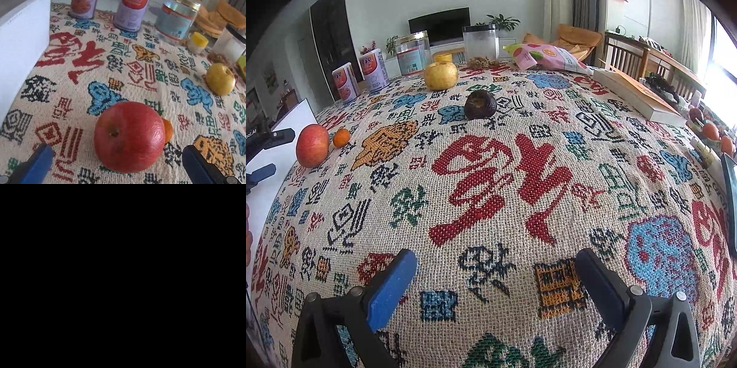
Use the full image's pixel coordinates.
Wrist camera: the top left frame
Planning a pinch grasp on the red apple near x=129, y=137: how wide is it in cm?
Approximately 6.3 cm

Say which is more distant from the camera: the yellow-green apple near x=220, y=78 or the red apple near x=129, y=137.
The yellow-green apple

